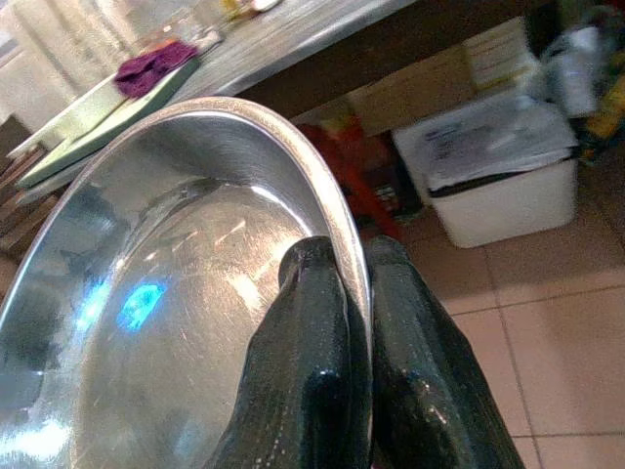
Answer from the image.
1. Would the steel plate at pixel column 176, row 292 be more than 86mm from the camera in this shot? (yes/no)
Yes.
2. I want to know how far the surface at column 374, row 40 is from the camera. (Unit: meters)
I'd say 0.494m.
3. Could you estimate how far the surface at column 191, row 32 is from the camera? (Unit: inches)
That's 40.5in.
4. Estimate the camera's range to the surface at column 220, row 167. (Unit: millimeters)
148mm.
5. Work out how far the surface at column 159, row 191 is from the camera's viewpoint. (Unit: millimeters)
Somewhere near 166mm.
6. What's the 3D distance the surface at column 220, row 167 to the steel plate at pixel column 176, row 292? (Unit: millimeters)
Roughly 53mm.
